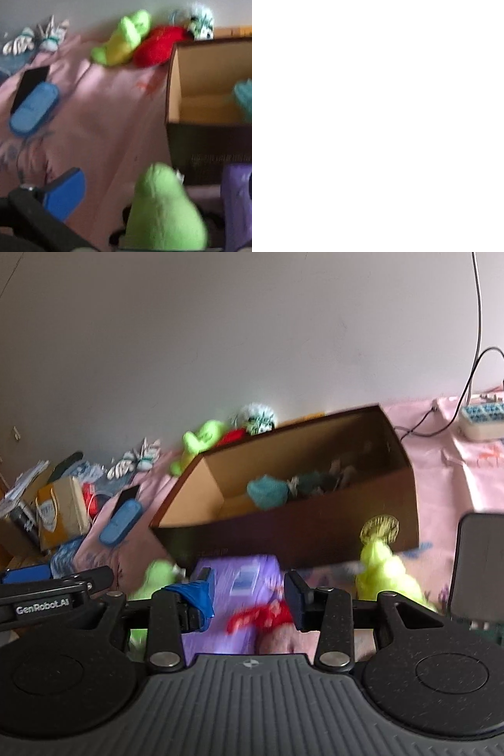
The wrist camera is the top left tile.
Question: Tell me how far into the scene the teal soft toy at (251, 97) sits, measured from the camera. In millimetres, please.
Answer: 391

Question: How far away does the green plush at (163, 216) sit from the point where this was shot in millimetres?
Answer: 244

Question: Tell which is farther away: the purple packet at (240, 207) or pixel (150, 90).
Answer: pixel (150, 90)

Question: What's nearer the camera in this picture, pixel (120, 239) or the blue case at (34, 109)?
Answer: pixel (120, 239)

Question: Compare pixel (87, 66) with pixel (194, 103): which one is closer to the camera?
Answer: pixel (194, 103)

